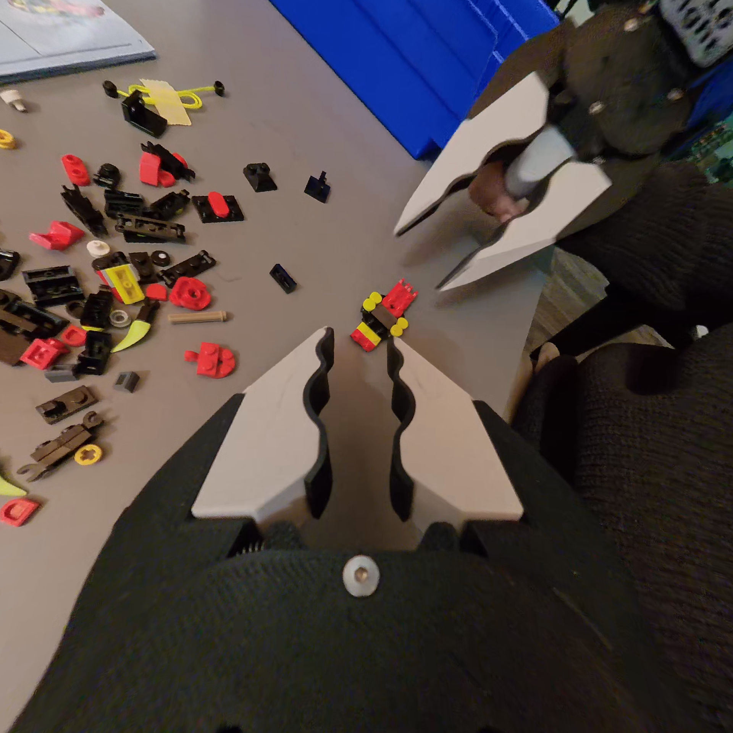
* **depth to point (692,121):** 1561 millimetres
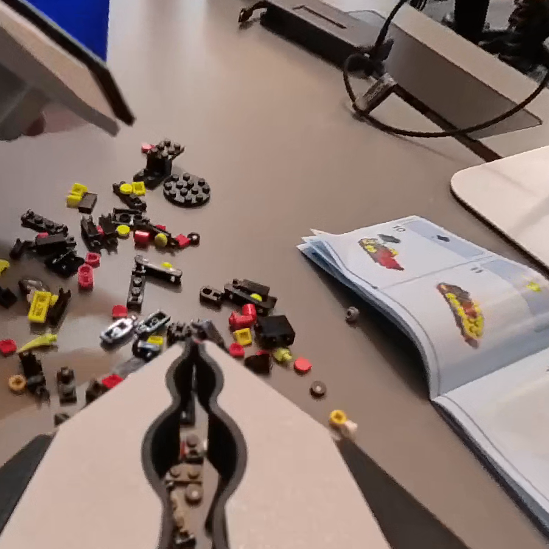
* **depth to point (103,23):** 423 millimetres
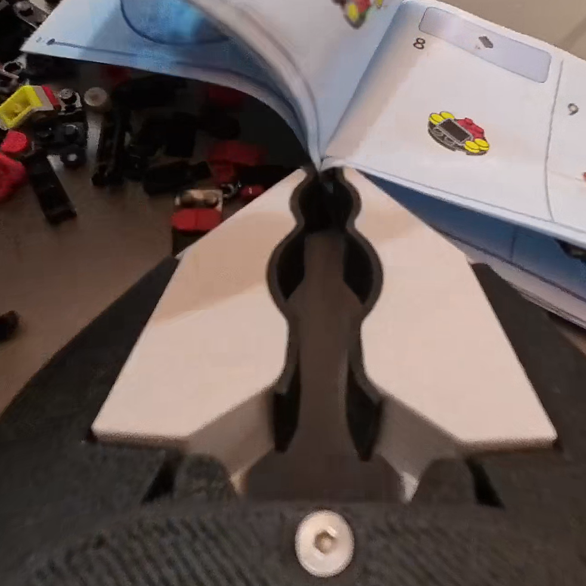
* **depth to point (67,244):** 163 millimetres
